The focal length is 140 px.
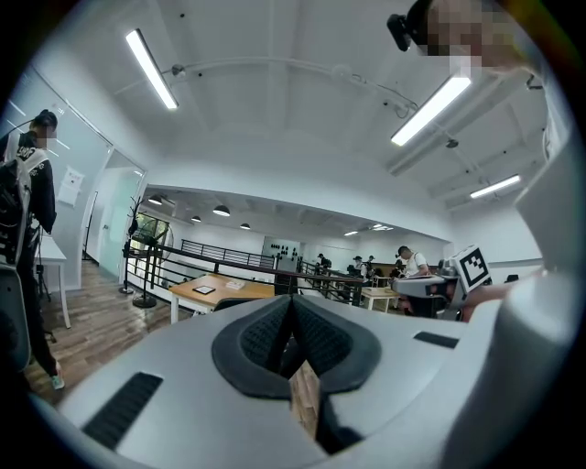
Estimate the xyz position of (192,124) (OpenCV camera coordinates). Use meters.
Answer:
(-2.152, -2.357, 2.175)

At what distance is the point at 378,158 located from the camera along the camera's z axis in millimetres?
2743

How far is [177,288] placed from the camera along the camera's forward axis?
1086 millimetres

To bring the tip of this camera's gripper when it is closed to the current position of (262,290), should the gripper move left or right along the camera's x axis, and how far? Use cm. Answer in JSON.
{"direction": "left", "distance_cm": 38.0}

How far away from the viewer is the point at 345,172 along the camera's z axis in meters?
2.626

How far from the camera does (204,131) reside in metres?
2.404

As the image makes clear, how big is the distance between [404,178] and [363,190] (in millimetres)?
1548

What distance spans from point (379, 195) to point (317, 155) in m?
1.603

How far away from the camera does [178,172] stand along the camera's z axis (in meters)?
2.210

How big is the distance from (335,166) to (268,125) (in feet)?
5.436

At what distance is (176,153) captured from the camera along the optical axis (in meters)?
2.265

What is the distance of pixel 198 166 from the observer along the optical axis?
227.9 cm

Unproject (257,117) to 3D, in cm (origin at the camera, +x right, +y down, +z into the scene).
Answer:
(-66.3, -229.9, 228.1)

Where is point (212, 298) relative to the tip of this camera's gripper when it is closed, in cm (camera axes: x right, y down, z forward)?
(-73.7, 57.9, 100.5)

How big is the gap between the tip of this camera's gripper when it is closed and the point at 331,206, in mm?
2512

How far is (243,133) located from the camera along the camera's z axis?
2.490 metres

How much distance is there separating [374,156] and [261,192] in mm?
2753

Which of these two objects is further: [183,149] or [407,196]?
[407,196]

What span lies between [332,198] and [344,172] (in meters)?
0.697

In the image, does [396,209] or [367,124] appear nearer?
[367,124]

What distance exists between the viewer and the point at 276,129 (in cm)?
256.9

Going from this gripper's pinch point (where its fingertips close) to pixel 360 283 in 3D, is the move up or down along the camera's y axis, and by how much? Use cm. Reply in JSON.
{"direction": "down", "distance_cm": 94.3}

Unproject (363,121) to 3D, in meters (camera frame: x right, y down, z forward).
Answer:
(1.387, -2.075, 2.003)

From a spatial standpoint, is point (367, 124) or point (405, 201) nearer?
point (367, 124)

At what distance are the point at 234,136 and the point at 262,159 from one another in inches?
35.89
